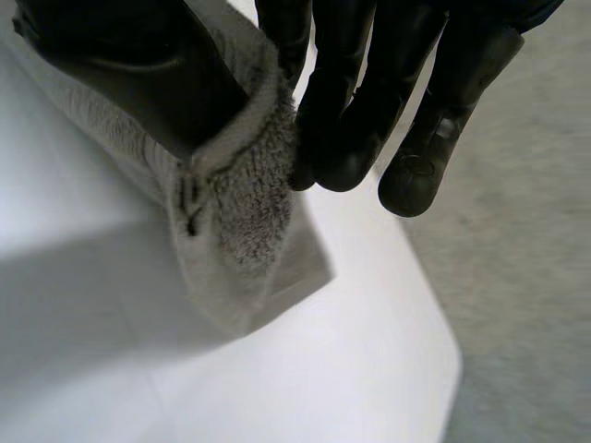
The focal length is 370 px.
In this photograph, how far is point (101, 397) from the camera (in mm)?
214

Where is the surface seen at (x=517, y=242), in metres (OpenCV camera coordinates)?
(0.367, 0.039, 0.588)

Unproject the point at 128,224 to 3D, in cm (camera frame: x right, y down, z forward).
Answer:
(-12.3, 0.5, 27.2)

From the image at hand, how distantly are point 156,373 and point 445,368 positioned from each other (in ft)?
1.702

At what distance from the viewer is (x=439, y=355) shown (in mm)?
600

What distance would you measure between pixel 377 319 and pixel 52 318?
38.3 cm

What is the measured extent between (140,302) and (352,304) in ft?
0.897

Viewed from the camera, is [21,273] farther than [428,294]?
No

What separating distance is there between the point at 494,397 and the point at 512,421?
5.0cm

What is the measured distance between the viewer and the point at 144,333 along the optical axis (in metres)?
0.248

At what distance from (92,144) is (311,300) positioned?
0.255 m

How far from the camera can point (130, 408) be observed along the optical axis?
0.223 meters

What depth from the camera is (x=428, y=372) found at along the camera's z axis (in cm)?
54.6

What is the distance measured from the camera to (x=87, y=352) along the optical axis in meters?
0.218

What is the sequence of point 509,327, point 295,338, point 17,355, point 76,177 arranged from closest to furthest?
point 17,355 → point 76,177 → point 295,338 → point 509,327

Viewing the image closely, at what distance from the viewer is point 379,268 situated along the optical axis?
1.801 feet

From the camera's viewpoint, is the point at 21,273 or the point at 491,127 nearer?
the point at 21,273

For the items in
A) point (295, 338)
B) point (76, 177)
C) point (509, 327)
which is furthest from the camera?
point (509, 327)

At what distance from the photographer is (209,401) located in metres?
0.263

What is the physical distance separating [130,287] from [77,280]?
1.37 inches

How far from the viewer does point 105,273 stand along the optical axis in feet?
0.804

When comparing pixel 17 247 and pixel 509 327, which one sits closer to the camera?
pixel 17 247

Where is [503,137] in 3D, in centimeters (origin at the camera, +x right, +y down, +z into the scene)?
(33.1, -12.6, 56.6)
